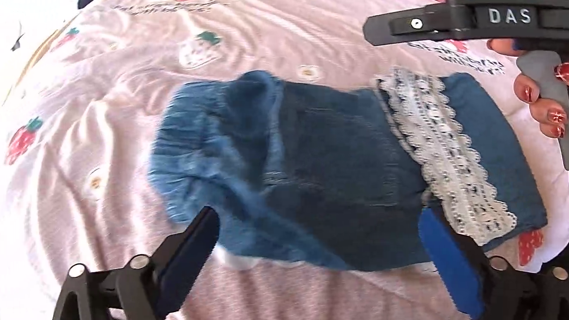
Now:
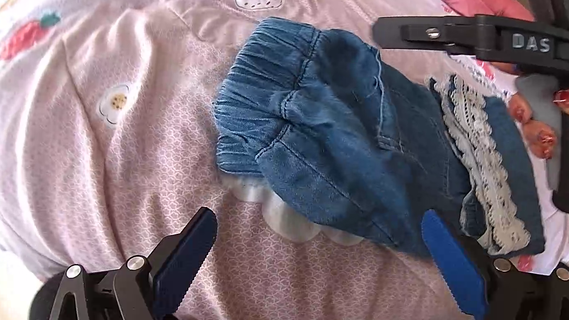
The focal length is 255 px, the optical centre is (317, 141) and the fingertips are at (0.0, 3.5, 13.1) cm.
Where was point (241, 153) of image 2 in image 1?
[176, 207]
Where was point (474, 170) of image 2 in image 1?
[430, 164]
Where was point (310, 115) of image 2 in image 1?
[206, 170]
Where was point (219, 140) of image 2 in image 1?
[165, 199]
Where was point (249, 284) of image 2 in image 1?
[210, 308]
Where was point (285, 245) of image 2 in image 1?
[231, 274]
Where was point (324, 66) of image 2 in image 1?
[227, 118]
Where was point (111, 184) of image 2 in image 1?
[103, 245]
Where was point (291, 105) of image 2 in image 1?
[191, 165]
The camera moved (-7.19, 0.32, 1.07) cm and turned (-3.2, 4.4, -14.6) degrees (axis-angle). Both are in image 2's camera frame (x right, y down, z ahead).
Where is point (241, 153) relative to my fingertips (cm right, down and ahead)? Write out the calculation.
In image 1: (176, 207)
Lens distortion: too large to triangulate
Depth ~ 13.9 cm
Right of the camera ~ -4.3 cm
Down from the camera ~ 0.7 cm
Offset = (right, down, depth) - fingertips = (-4.3, 0.7, 13.9) - (0.0, 3.5, 13.1) = (-4.3, -2.8, 0.8) cm
Would closing now pinch that exact spot? no
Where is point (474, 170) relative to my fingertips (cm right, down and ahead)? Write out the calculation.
In image 1: (430, 164)
Lens distortion: too large to triangulate
Depth ~ 18.6 cm
Right of the camera ~ 13.3 cm
Down from the camera ~ 2.4 cm
Offset = (right, down, depth) - fingertips = (13.3, 2.4, 18.6) - (0.0, 3.5, 13.1) = (13.3, -1.1, 5.5) cm
Would closing now pinch that exact spot? no
